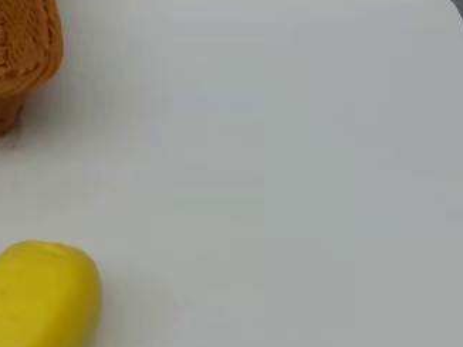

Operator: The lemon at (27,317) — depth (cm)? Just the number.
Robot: 39.0
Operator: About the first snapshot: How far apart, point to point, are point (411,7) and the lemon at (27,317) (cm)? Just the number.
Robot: 43.6
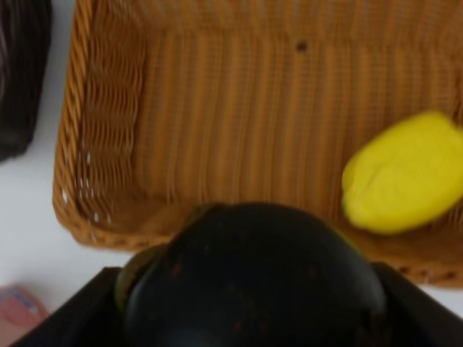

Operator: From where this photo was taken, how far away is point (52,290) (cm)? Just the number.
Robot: 33.8
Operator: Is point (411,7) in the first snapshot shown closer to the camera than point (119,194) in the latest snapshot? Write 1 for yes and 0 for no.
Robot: 0
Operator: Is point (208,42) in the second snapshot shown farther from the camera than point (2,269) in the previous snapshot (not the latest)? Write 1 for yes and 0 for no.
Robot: 0
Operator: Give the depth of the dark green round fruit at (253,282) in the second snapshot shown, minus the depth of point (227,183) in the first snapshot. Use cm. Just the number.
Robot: -45.4
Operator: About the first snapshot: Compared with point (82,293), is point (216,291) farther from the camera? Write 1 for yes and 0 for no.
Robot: 1
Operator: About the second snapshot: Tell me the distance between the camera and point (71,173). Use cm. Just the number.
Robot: 27.6
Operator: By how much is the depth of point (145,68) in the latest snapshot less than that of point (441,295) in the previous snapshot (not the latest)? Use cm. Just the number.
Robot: 14.9
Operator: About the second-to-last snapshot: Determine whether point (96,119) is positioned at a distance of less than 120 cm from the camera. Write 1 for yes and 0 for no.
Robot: 1
